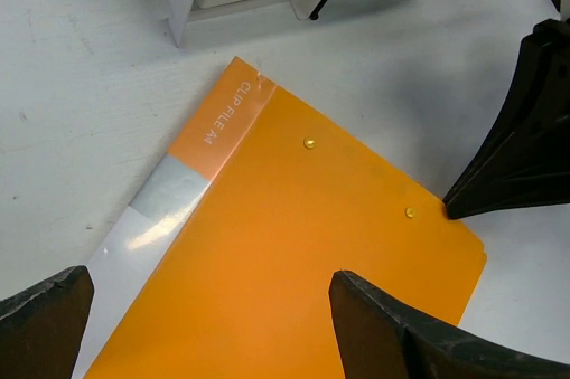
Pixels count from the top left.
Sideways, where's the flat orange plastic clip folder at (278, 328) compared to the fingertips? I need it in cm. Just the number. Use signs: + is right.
+3.9
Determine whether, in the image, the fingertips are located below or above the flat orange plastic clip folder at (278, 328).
above
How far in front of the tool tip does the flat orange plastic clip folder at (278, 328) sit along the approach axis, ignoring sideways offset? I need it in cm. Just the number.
4.8
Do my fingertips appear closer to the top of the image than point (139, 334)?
yes
